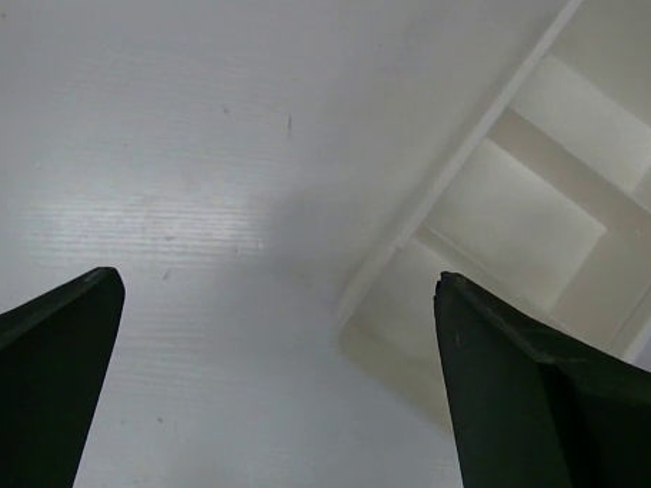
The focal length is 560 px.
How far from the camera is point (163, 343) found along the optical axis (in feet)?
1.251

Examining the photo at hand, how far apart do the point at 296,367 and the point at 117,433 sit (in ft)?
0.427

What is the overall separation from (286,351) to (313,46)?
0.698 ft

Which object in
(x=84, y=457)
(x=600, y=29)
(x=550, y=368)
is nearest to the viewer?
(x=550, y=368)

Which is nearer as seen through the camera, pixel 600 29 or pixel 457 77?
pixel 600 29

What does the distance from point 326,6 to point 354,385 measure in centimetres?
26.5

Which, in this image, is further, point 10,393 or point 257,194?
point 257,194

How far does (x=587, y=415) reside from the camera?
0.071 meters

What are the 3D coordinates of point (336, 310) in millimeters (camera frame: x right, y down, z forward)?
(7, 45, 390)

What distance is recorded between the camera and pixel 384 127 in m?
0.391

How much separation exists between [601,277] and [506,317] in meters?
0.303

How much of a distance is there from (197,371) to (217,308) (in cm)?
4.5

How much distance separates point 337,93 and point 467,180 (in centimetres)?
10.9

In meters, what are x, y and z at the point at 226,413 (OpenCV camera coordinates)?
(-0.069, 0.116, 0.386)

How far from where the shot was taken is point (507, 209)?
39.6 centimetres

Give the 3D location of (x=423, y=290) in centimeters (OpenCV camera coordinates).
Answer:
(6.7, 3.2, 39.3)

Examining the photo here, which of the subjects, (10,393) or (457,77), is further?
(457,77)

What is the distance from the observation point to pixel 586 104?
0.401m

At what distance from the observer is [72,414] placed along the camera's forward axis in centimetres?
11.8

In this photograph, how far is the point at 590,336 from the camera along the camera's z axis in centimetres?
34.7

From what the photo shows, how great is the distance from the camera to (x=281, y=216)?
15.22 inches

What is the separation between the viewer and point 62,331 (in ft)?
0.366

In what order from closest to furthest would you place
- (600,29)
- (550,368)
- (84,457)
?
(550,368) < (600,29) < (84,457)
